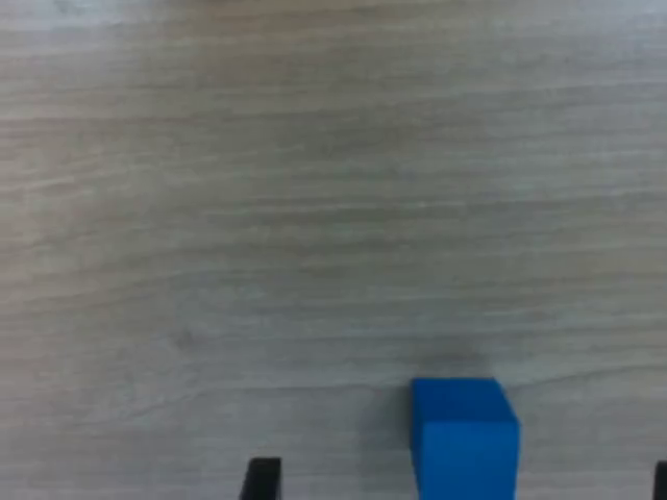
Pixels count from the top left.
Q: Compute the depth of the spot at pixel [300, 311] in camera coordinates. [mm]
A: 187 millimetres
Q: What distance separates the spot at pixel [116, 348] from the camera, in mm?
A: 190 millimetres
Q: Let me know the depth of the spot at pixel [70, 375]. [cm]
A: 19.2 centimetres
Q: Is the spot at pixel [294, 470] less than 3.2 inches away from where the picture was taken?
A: No
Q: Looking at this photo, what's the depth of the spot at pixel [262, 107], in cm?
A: 17.1 centimetres
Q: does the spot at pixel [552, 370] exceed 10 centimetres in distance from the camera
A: Yes
